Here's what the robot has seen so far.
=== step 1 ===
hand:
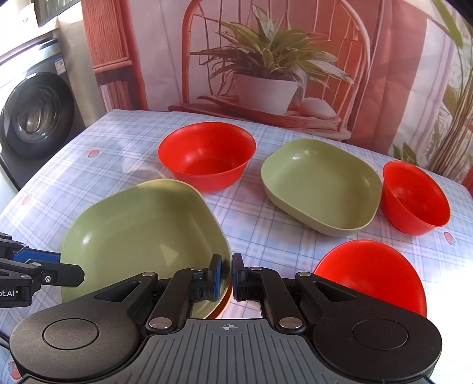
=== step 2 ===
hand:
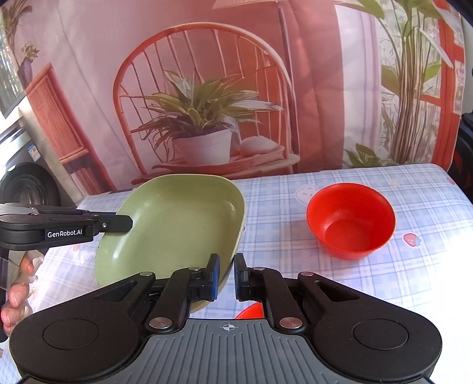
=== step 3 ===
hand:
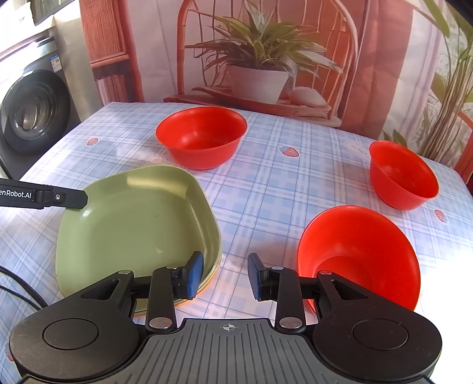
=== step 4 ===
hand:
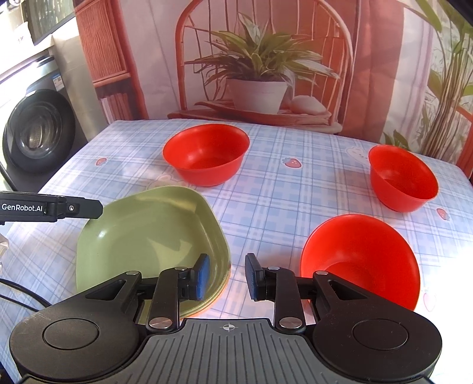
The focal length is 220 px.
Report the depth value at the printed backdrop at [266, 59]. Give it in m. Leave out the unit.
0.405
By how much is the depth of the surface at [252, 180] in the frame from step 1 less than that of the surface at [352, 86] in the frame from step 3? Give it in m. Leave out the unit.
0.101
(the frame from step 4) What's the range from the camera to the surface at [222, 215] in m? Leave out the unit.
0.270
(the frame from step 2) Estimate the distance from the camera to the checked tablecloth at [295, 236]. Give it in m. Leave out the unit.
0.304
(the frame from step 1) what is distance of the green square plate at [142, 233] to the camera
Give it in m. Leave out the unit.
0.188
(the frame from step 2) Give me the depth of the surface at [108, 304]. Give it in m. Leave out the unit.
0.060
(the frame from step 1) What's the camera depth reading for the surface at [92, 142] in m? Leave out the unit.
0.387
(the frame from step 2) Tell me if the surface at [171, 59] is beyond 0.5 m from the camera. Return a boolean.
False
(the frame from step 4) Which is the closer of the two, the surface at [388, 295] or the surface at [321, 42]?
surface at [388, 295]
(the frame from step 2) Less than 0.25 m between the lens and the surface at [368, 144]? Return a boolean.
False
